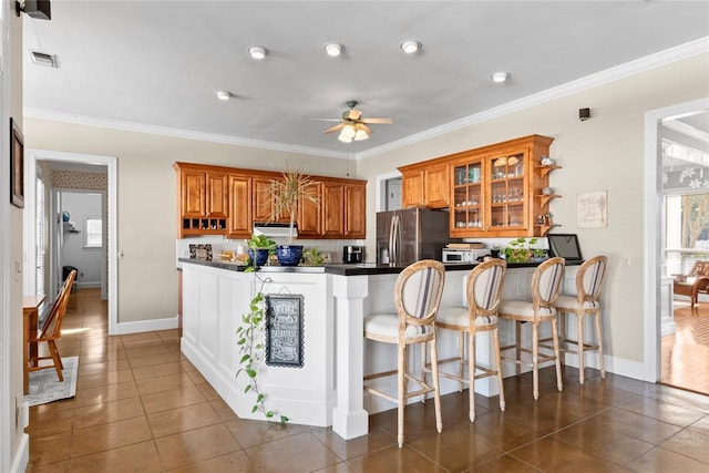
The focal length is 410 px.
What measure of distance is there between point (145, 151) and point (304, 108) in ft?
8.24

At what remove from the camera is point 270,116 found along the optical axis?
5.39 m

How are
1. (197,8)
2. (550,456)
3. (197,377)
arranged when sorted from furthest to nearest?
(197,377)
(197,8)
(550,456)

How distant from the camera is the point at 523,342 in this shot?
387 centimetres

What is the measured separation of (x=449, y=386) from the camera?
338cm

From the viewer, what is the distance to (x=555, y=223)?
175 inches

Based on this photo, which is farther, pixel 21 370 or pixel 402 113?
pixel 402 113

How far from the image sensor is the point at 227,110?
5137mm

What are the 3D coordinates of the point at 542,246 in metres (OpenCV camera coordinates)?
(2.03, 0.11, 4.46)

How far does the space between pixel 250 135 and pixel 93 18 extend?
11.0 feet

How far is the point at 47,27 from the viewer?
3.16 m

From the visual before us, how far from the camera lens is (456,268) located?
10.8ft

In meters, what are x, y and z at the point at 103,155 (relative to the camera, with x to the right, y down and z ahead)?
(-3.39, -1.09, 5.57)

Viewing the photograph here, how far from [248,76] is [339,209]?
3374mm

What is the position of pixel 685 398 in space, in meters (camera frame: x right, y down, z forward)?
(2.63, 1.28, 3.28)

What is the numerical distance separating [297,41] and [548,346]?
344 centimetres

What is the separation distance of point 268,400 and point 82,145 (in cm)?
459

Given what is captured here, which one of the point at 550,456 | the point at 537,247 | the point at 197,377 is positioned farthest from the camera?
the point at 537,247

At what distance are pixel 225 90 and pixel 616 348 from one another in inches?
186

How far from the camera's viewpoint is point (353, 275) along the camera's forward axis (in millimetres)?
2627

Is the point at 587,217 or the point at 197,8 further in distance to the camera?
the point at 587,217

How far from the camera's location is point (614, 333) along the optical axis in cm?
395

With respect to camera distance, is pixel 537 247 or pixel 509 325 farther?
pixel 537 247
